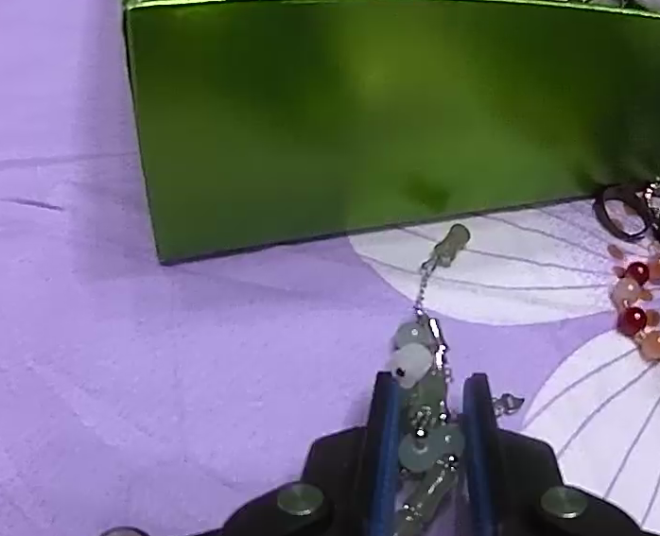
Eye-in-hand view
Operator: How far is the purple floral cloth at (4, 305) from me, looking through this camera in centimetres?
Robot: ~13.1 centimeters
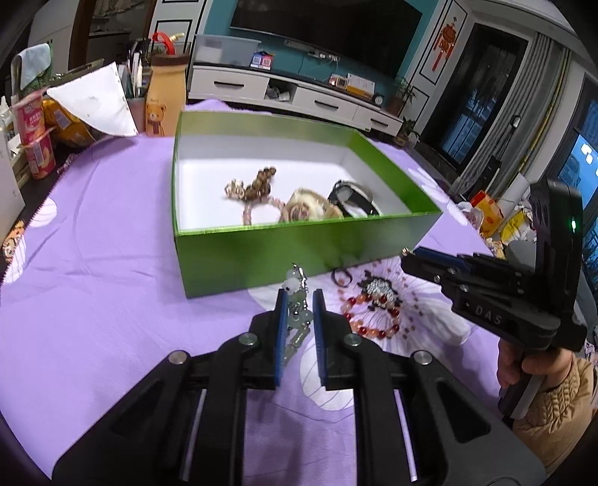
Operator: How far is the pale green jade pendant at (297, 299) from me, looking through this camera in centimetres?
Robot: ~12.2 centimeters
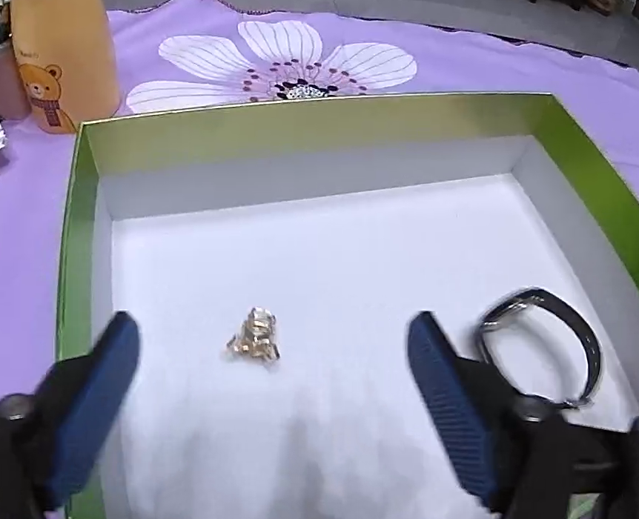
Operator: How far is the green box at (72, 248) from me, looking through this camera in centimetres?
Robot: ~14.9 centimeters
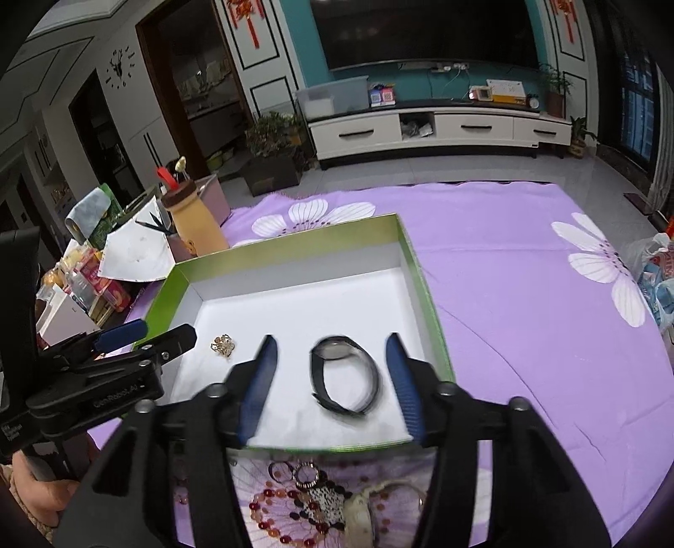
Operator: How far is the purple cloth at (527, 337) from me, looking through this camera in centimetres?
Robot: ~18.7 centimeters
